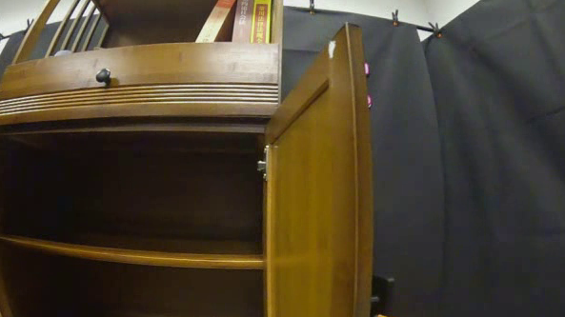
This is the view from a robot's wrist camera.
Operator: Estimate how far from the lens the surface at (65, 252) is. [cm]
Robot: 38.4
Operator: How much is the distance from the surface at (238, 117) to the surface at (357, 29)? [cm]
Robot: 29.9
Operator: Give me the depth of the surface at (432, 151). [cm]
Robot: 109.0
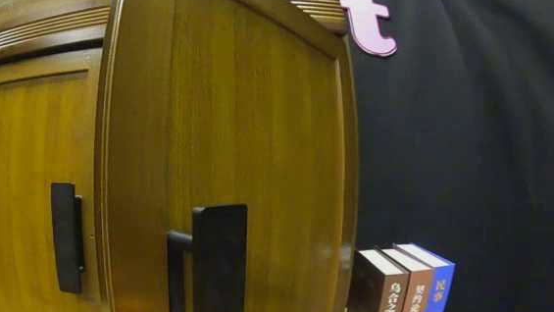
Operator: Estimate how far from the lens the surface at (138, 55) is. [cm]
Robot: 15.4
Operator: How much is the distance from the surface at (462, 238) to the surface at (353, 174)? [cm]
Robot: 85.5
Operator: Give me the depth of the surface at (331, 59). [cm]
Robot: 38.3
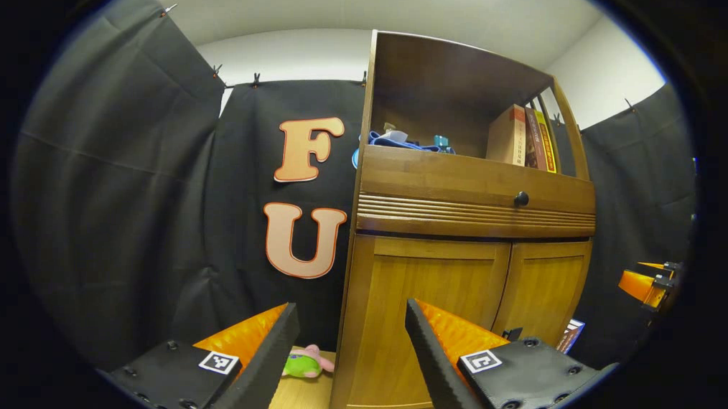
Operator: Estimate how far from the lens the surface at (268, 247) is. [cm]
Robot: 81.5
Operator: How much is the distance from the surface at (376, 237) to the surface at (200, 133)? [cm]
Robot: 86.1
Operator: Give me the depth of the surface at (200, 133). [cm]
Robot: 71.6
